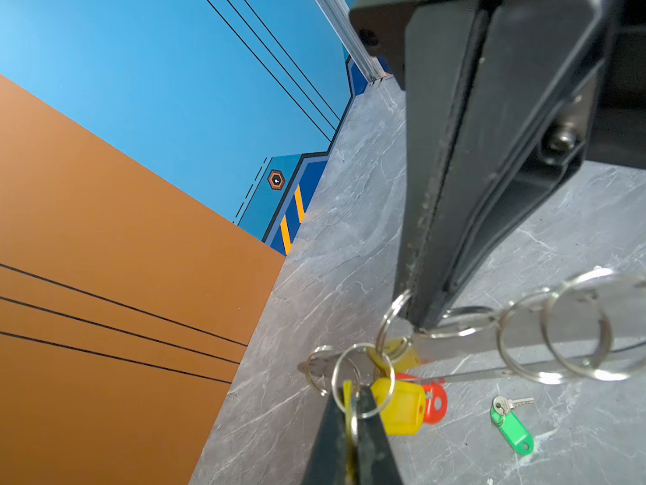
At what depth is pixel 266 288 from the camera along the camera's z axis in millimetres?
697

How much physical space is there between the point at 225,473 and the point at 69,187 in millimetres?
504

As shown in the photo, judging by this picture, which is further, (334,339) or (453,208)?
(334,339)

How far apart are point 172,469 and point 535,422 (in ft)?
2.015

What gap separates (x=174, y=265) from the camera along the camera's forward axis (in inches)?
22.31

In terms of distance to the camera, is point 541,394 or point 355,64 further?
point 355,64

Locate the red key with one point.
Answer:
(435, 401)

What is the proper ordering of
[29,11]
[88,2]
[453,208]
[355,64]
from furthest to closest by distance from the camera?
[355,64], [88,2], [29,11], [453,208]

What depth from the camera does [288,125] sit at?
71.8 centimetres

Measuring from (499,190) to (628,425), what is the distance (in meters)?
0.341

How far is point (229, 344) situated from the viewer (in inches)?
25.32

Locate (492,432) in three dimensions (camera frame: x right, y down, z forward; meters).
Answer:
(0.189, 0.196, 0.314)

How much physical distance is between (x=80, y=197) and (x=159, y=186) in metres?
0.106

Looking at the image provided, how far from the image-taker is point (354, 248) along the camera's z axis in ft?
1.926

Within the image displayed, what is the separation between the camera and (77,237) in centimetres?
47.6

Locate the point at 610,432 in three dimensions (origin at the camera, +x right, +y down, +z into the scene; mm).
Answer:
(270, 166, 255)

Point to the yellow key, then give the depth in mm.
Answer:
[346,397], 86 mm

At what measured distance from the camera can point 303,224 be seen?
0.742 m

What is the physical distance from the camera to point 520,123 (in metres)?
0.060
